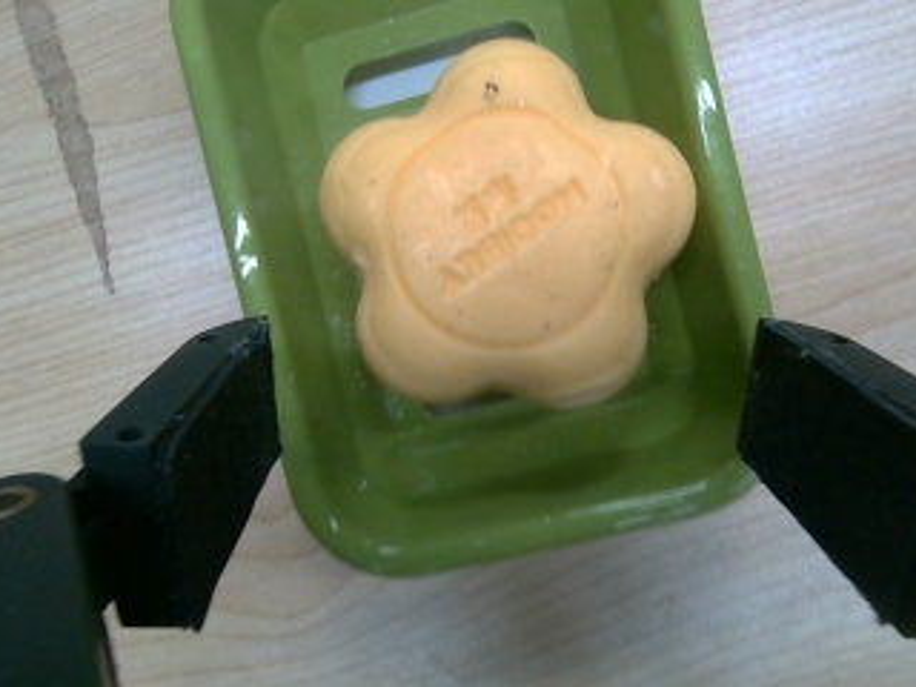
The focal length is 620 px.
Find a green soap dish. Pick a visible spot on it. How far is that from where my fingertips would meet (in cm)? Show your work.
Where the fingertips would meet: at (502, 354), depth ~ 11.2 cm
Green soap dish: at (430, 490), depth ~ 12.8 cm
Forward = object depth - fingertip depth = 12.8 - 11.2 = 1.6 cm
Right of the fingertips ~ -1.3 cm
Down from the fingertips ~ 2.8 cm
Total distance = sqrt(forward**2 + right**2 + down**2) = sqrt(1.6**2 + (-1.3)**2 + 2.8**2) = 3.5 cm
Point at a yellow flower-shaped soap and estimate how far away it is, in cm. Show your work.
Pixel: (508, 204)
Edge pixels: (356, 133), (643, 351)
Span in pixels = sqrt((643 - 356)**2 + (351 - 133)**2) = 360 px
Real span ~ 5.5 cm
Distance = focal length * real span / span in pixels = 620 * 5.5 / 360 = 9.5 cm
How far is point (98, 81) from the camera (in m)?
0.15
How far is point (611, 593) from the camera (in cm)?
14.7
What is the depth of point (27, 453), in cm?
15.7
